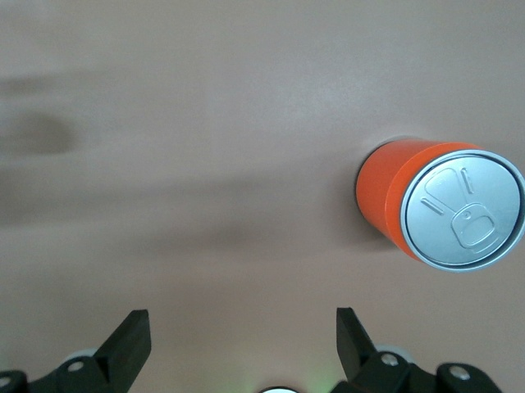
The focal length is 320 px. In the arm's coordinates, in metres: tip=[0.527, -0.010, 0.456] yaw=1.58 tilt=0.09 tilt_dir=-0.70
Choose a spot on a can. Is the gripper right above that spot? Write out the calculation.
Can: at (434, 205)
Going straight down, the gripper lands at: (271, 184)
Offset right in the image ≈ 0.215 m
Offset up in the image ≈ 0.001 m
Image right, in the arm's axes = (cos(yaw), sin(yaw)) = (cos(1.58), sin(1.58)) = (-0.009, 1.000)
Image up, in the arm's axes = (-sin(yaw), cos(yaw)) = (-1.000, -0.009)
Move = offset right × image right + offset up × image up = 0.215 × (-0.009, 1.000) + 0.001 × (-1.000, -0.009) = (-0.003, 0.215) m
Target = tip + move = (0.527, -0.010) + (-0.003, 0.215) = (0.524, 0.205) m
Distance to move = √((-0.003)² + 0.215²) = 0.215 m
Lined up (within 0.02 m)? 0.215 ≥ 0.02, so no
